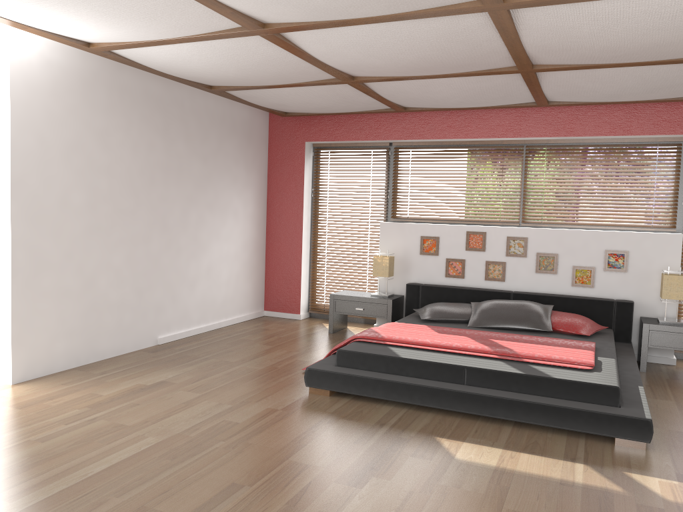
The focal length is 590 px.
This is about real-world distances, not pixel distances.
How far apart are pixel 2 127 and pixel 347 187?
3.74 metres

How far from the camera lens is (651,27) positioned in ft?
10.4

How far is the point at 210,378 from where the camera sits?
14.7ft

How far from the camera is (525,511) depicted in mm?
2602

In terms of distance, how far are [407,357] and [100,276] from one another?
102 inches

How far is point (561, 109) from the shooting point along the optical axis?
19.0 ft

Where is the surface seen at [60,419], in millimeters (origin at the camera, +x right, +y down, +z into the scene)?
(-1669, 972, 3512)

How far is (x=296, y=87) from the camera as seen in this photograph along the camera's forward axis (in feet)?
16.8

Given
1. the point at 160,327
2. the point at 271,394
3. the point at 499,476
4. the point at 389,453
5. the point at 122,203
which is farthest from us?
the point at 160,327

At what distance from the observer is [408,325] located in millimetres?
5066

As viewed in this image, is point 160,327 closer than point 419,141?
Yes

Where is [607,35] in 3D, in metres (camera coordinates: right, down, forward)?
(1.49, -1.24, 3.31)

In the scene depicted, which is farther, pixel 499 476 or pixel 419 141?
pixel 419 141

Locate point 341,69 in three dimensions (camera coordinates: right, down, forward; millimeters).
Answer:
(3, -1420, 4505)

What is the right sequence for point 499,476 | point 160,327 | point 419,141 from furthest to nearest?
point 419,141, point 160,327, point 499,476

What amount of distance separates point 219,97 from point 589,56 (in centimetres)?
373

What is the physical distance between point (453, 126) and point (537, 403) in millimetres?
3480

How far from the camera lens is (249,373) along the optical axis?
4643 mm

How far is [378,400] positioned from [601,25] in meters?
2.67

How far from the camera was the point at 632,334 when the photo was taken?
554 centimetres

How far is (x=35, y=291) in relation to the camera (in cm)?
427

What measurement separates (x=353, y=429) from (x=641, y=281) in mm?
3439
